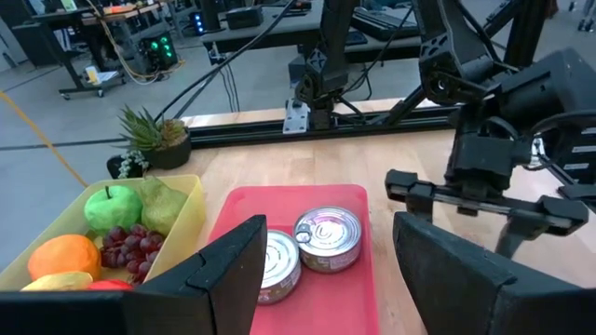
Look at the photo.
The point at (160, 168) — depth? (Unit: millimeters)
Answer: 600 millimeters.
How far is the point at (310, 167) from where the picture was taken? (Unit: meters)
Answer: 0.56 meters.
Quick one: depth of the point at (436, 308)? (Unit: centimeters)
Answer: 8 centimeters.
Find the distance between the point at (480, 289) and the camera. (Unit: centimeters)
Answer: 6 centimeters.
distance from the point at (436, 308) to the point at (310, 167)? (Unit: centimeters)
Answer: 48 centimeters.
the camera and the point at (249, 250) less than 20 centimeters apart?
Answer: Yes.
